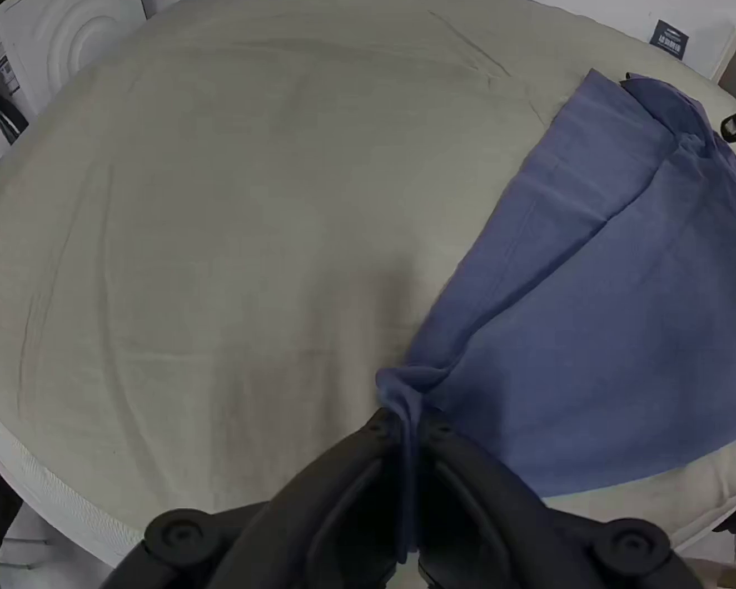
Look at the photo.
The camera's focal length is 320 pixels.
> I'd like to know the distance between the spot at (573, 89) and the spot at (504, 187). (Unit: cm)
My estimate is 20.7 centimetres.
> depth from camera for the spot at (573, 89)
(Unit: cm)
Approximately 23.2 centimetres.
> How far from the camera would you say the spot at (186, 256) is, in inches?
Roughly 6.1 inches from the viewpoint.
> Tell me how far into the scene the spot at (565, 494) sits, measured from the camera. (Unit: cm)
Somewhere near 12.9 centimetres.
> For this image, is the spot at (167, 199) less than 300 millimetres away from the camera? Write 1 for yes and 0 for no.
1
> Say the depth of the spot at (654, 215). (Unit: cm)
16.3 centimetres.
